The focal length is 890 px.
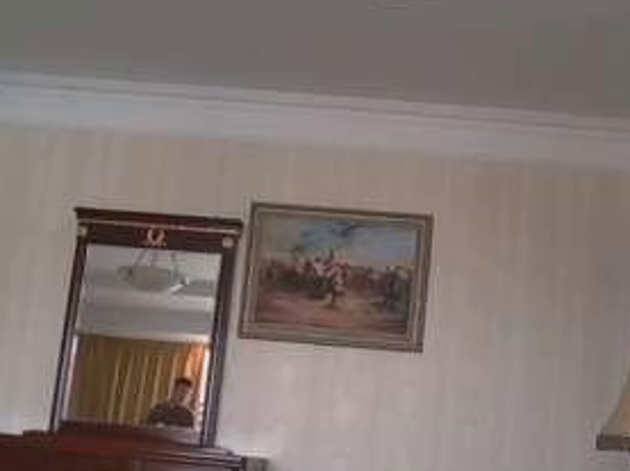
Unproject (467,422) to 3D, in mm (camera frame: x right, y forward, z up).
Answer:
(641, 3663, -784)

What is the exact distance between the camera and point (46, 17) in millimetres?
3594

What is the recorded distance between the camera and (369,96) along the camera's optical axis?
398.9 cm

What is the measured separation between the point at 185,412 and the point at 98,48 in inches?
60.89

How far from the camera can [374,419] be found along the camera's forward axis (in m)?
3.702

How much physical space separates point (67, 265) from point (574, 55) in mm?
2301

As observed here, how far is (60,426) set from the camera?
3773mm

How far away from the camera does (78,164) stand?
4109 millimetres

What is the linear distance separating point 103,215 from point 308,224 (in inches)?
34.70

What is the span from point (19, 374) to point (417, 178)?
192.3 cm

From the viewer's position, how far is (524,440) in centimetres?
362.1

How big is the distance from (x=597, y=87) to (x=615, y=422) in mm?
1703

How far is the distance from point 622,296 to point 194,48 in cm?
206.0

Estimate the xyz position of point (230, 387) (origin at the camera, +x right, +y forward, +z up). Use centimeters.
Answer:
(-35.6, 379.2, -65.3)

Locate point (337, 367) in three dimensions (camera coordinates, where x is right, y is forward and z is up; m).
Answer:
(0.099, 3.774, -0.565)

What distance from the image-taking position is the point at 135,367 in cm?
382.4

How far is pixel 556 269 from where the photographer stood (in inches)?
149.29

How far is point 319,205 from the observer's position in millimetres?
3959
